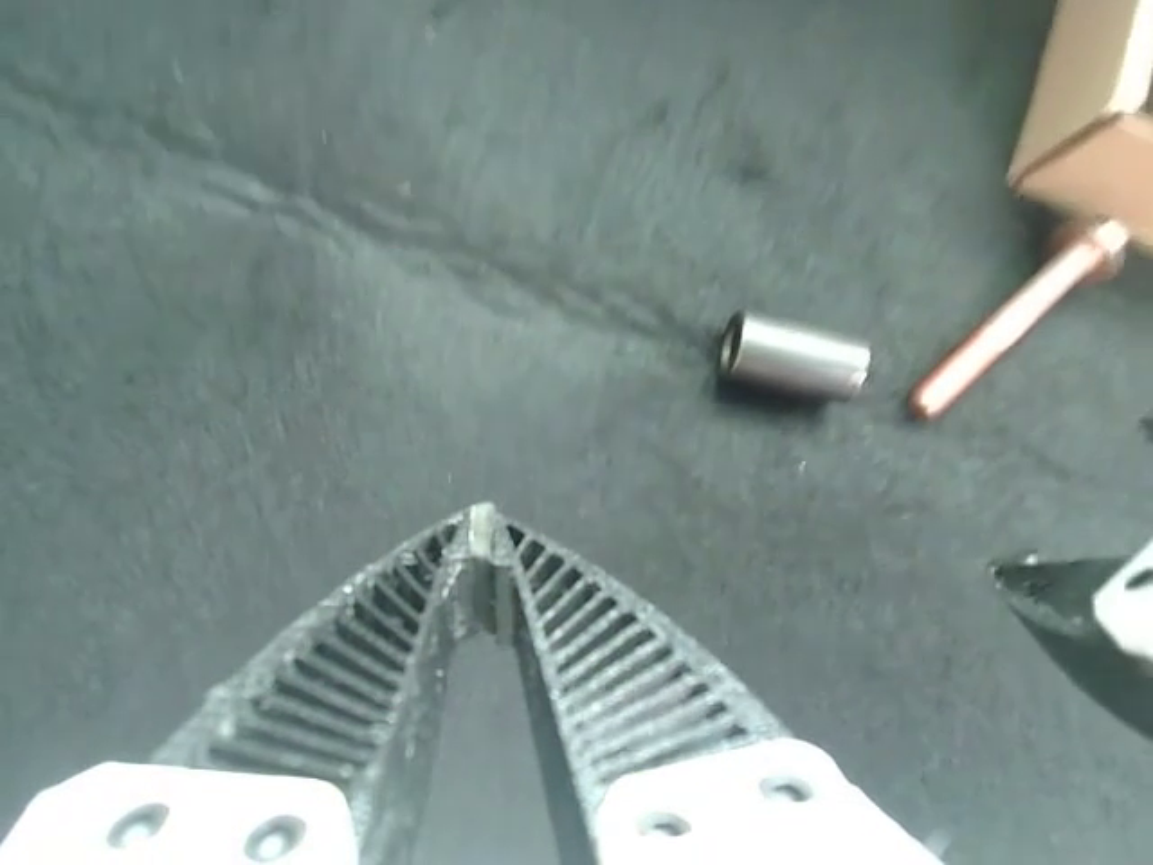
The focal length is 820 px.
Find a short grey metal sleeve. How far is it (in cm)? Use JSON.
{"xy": [793, 354], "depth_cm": 20.0}
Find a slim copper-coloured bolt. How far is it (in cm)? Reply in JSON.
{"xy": [1009, 343], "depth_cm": 21.1}
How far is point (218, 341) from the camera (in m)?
0.19
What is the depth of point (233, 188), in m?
0.20
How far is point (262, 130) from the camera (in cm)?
20.1
